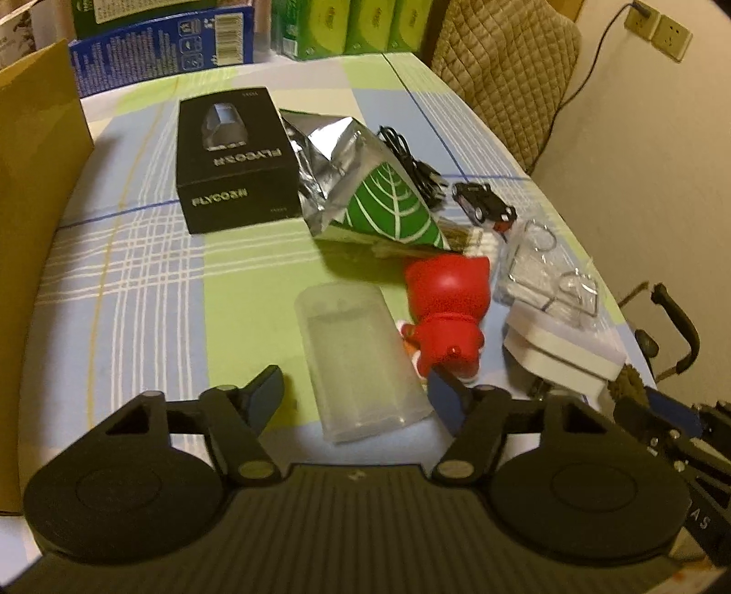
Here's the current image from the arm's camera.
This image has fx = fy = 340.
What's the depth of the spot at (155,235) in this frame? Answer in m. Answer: 0.207 meters
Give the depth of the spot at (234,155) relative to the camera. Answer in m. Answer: 0.196 meters
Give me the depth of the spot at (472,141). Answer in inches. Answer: 13.1 inches
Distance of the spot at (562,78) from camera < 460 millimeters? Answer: Nope
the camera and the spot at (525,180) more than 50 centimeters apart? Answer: Nope
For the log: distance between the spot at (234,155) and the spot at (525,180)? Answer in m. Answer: 0.278 meters
